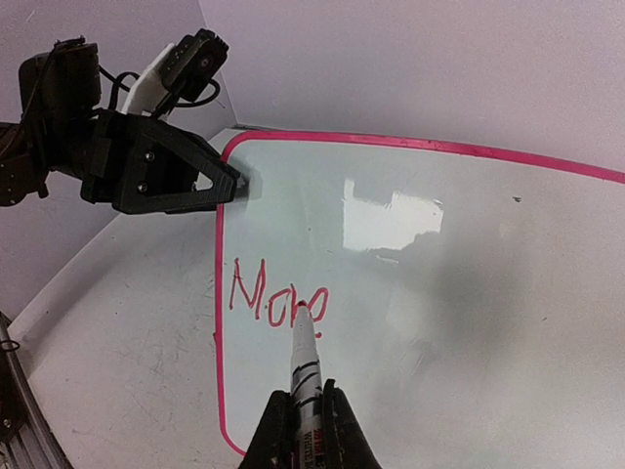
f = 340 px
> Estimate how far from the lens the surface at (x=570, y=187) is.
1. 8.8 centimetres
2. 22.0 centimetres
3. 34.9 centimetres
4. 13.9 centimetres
4
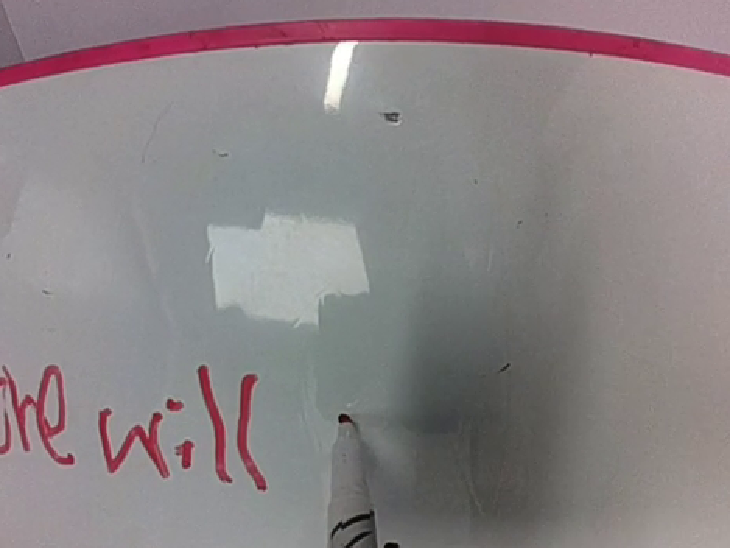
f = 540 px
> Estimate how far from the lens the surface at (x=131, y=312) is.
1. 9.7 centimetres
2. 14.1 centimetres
2
